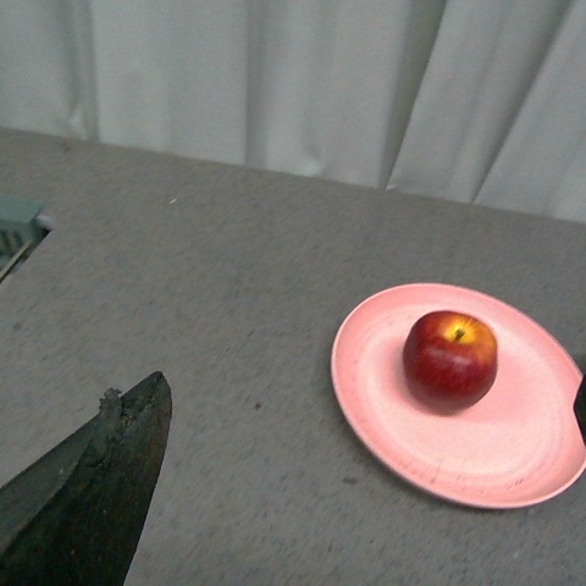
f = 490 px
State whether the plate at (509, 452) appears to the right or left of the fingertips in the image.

right

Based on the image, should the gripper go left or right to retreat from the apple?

left

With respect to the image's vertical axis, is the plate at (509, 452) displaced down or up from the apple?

down

